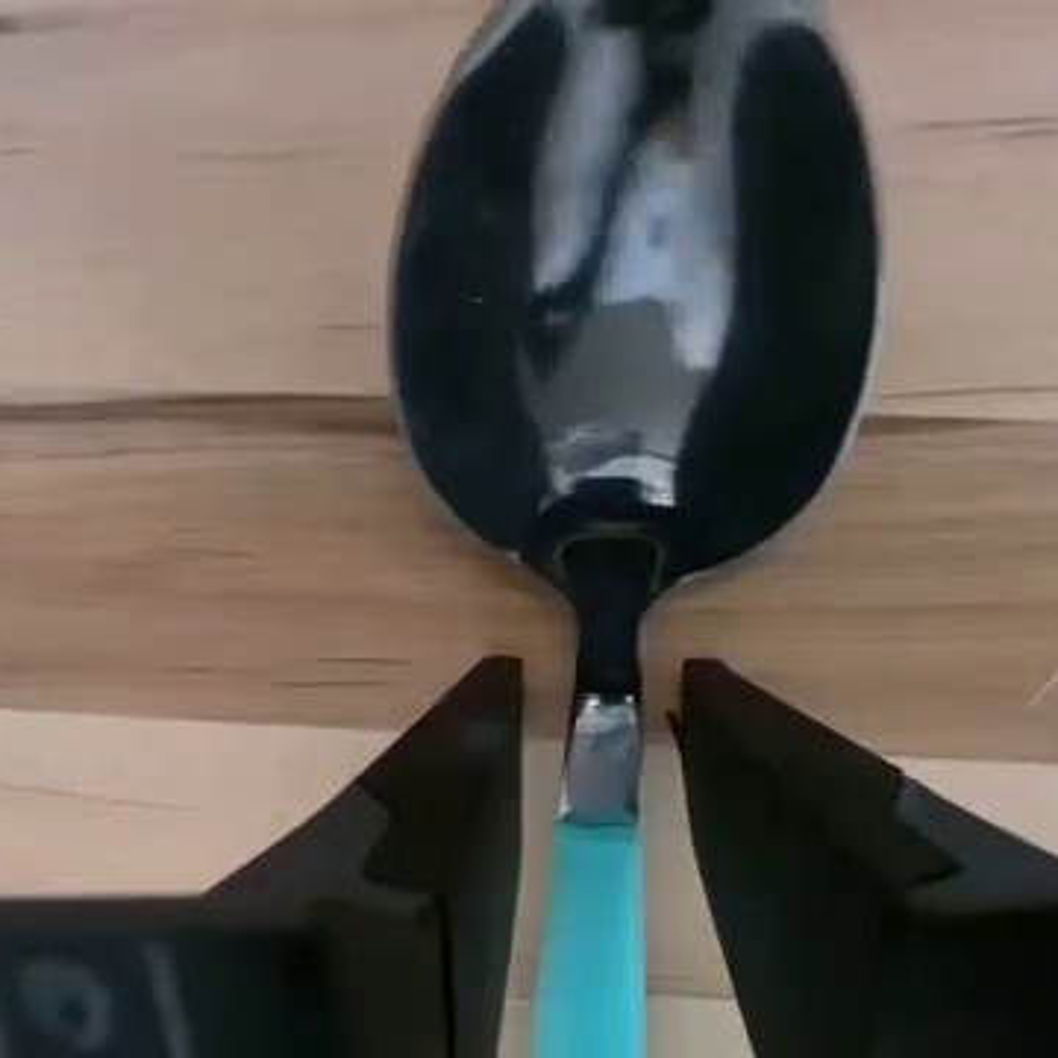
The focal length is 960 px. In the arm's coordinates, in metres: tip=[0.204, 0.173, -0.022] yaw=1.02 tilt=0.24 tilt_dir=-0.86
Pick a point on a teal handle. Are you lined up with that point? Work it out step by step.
Teal handle: pixel (595, 974)
Where the gripper would land: (616, 689)
Error right in the image ≈ -0.001 m
Error up in the image ≈ -0.009 m
Image right, in the arm's axes = (cos(yaw), sin(yaw)) = (cos(1.02), sin(1.02)) = (0.523, 0.852)
Image up, in the arm's axes = (-sin(yaw), cos(yaw)) = (-0.852, 0.523)
Move = error right × image right + error up × image up = -0.001 × (0.523, 0.852) + (-0.009) × (-0.852, 0.523) = (0.007, -0.006) m
Goal = tip + move = (0.204, 0.173) + (0.007, -0.006) = (0.211, 0.167) m
Length of the move = √(0.007² + (-0.006)²) = 0.009 m
Lined up (within 0.02 m)? 0.009 < 0.02, so yes
